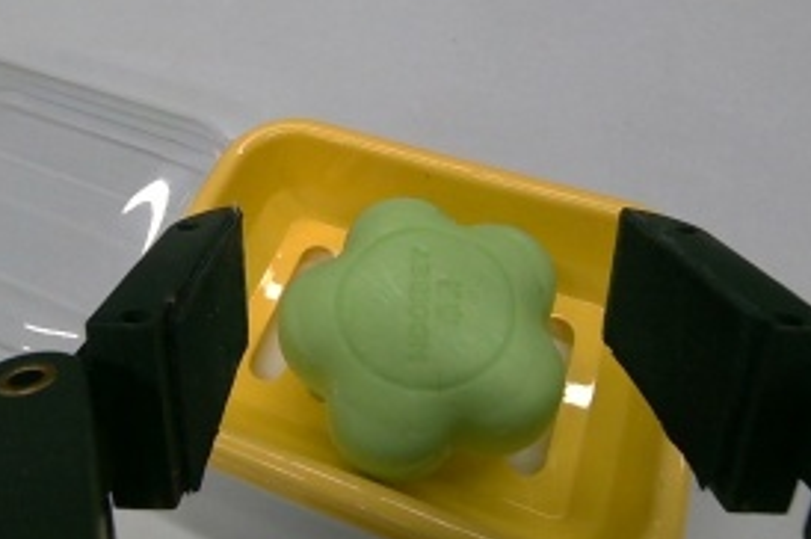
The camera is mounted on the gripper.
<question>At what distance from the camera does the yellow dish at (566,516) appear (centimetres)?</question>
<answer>14.9 centimetres.</answer>
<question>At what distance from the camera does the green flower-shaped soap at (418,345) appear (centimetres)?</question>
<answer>13.4 centimetres.</answer>
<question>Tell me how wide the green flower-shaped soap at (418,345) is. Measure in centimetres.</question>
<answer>6.1 centimetres.</answer>
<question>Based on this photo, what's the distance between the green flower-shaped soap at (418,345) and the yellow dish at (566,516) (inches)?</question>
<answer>2.3 inches.</answer>
